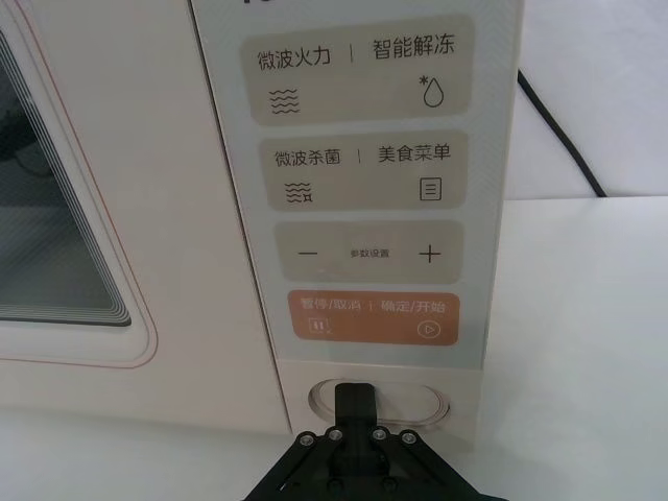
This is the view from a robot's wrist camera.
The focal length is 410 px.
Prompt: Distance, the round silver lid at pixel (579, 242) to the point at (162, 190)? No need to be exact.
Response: I don't see any round silver lid in this image.

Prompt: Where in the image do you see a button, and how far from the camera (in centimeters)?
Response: (411, 405), 17 cm

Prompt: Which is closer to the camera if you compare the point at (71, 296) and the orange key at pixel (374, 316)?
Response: The orange key at pixel (374, 316) is closest.

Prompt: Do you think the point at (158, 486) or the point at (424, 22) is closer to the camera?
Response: Should be the point at (424, 22).

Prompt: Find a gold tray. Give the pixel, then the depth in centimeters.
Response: I'd need a view that shows the gold tray, and this one doesn't.

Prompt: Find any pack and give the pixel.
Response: I can't see the pack here.

